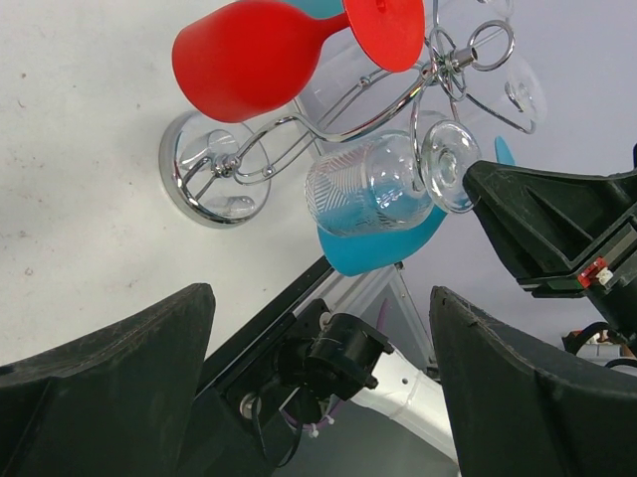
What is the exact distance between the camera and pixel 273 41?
270 mm

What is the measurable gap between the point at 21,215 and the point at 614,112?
65.5 centimetres

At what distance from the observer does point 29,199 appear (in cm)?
39.8

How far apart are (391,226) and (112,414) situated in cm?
22.2

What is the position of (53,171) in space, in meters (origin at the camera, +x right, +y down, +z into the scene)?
(-0.251, -0.064, 0.416)

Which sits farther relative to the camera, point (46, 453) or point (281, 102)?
point (281, 102)

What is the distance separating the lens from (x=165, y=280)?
18.74 inches

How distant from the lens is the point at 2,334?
1.210ft

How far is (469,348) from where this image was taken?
103mm

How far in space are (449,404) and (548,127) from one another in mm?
548

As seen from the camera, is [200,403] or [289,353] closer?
[200,403]

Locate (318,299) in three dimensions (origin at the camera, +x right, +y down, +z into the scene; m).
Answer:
(0.001, 0.088, 0.623)

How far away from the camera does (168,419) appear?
11.1cm

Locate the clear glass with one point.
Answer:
(367,183)

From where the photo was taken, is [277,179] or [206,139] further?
[277,179]

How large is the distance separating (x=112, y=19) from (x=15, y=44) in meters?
0.108

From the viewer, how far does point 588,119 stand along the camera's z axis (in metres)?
0.529

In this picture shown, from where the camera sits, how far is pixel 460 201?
25.9 cm
